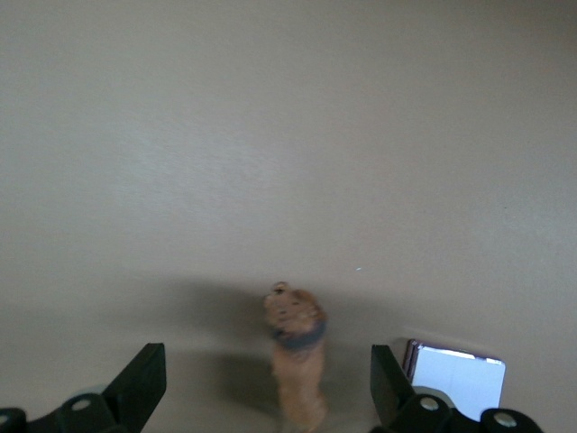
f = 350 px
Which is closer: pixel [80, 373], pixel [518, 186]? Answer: Pixel [80, 373].
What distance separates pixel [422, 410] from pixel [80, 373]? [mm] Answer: 229 millimetres.
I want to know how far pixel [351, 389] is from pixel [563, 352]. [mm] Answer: 178 millimetres.
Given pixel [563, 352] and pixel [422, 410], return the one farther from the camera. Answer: Pixel [563, 352].
